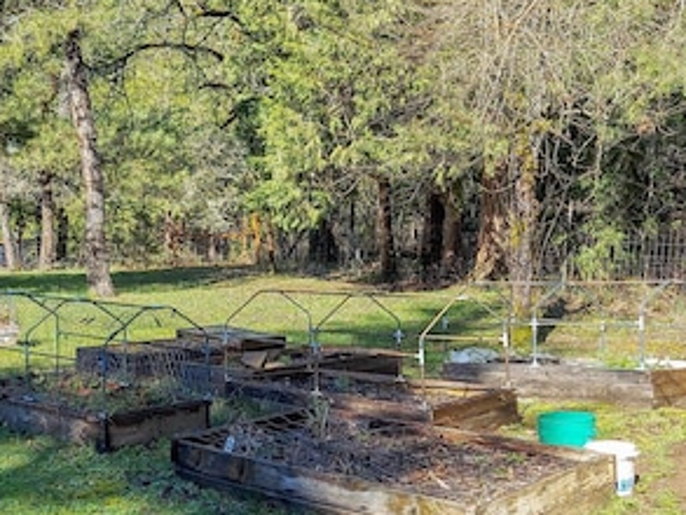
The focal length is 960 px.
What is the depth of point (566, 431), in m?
5.82
